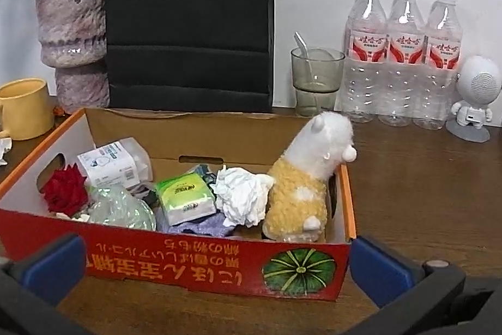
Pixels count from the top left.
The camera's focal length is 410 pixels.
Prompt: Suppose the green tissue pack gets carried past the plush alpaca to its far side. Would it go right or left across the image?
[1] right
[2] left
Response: 1

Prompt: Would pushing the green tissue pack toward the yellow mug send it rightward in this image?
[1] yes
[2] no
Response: 2

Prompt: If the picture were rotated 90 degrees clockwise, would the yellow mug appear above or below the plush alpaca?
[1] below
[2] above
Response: 2

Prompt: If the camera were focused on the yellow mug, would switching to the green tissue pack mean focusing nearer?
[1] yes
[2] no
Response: 1

